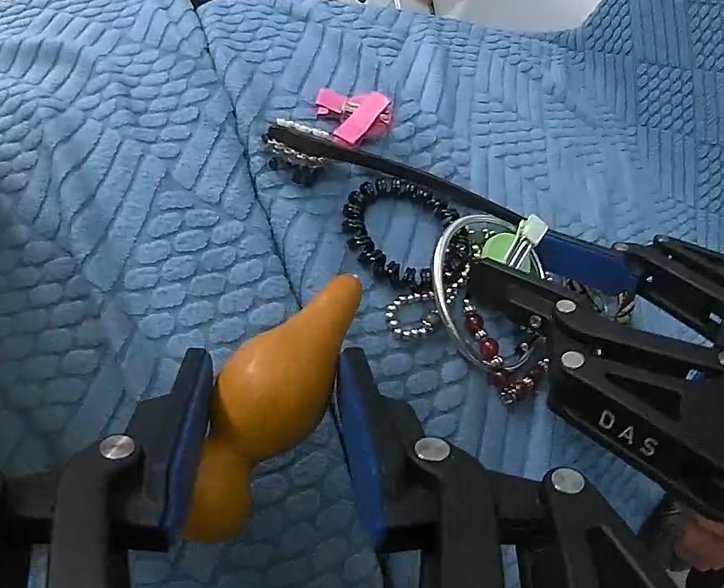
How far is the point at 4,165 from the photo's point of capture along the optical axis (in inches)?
5.48

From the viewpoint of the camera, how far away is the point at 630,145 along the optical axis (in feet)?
1.110

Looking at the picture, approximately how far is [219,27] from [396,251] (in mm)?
154

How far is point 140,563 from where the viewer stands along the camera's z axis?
4.33 inches

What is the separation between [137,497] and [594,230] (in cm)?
26.8

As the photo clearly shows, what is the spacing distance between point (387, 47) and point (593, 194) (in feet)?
0.531

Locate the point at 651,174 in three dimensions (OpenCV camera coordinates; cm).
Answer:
(25.9, -9.2, 33.6)

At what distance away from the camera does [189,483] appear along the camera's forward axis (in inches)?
3.05

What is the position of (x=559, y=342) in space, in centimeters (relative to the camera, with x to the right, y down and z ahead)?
(6.4, 1.6, 13.7)

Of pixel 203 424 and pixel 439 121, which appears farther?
pixel 439 121

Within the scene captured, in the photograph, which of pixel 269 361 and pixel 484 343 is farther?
pixel 484 343

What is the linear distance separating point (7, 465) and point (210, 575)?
7.2 centimetres

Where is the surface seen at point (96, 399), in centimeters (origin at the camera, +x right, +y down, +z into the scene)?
(-8.1, 3.5, 12.4)

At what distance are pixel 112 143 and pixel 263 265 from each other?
0.269 ft

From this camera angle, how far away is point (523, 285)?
0.167 m

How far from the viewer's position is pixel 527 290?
0.166m

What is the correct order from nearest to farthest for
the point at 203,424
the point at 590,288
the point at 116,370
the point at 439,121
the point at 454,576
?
the point at 454,576
the point at 203,424
the point at 116,370
the point at 590,288
the point at 439,121

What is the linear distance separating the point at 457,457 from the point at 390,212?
132 mm

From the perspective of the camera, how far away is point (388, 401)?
99mm

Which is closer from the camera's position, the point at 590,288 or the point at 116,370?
the point at 116,370

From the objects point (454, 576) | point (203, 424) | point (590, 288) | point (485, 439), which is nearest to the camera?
point (454, 576)

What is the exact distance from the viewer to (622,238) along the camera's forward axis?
266 millimetres

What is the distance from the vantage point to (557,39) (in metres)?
0.380
